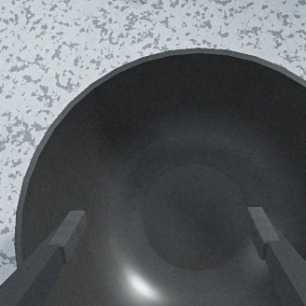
In this image, the depth of the bowl located at column 182, row 219 is roughly 6.7 in.
When the spot at pixel column 232, row 180 and the spot at pixel column 60, row 164 are compared by distance to the camera, the closer is the spot at pixel column 60, row 164.
The distance from the bowl located at column 182, row 219 to the spot at pixel column 60, row 164 is 3.2 in.
In the comparison between the spot at pixel column 63, row 118 and the spot at pixel column 70, row 36, the closer to the camera is the spot at pixel column 63, row 118.
Comparing how far the spot at pixel column 1, row 81 and the spot at pixel column 8, row 242 are from the camera, the nearer is the spot at pixel column 8, row 242.
The z-distance from the camera to the spot at pixel column 276, row 76 is 5.0 in.
